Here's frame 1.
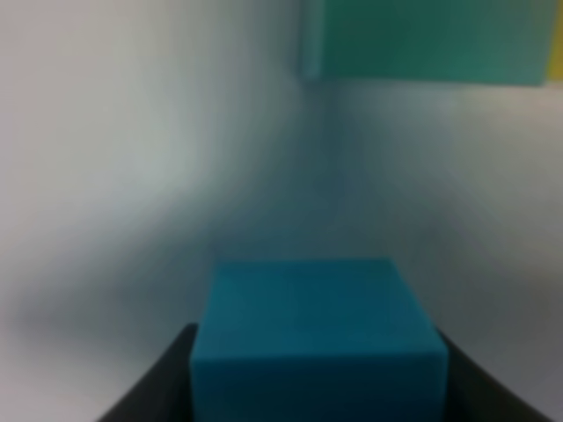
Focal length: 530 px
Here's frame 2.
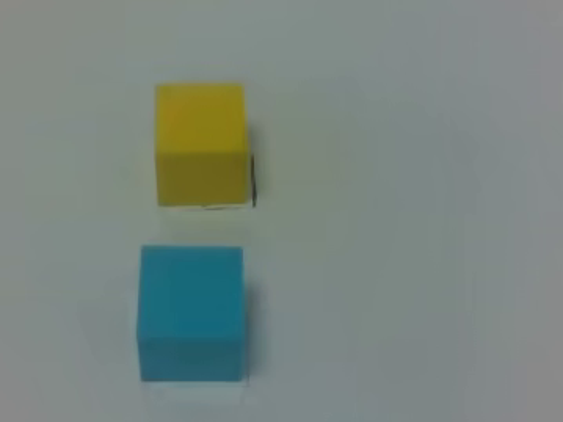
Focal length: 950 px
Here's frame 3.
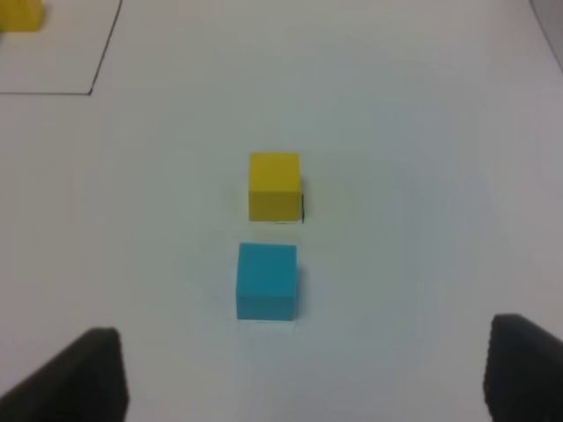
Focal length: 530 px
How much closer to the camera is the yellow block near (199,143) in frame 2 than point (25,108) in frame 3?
125 millimetres
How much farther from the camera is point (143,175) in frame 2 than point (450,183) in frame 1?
162 millimetres
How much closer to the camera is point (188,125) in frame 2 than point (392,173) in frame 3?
95 millimetres
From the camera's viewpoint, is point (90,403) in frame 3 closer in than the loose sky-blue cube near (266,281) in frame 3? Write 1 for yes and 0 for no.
1
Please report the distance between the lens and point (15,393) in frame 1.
Approx. 164 millimetres
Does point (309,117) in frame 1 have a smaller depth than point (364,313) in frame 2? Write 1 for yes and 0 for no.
1
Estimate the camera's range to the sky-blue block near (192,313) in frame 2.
Approx. 266 millimetres
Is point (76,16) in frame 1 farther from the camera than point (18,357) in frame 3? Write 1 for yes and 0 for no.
0
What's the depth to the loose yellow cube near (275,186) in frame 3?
Approx. 340 millimetres
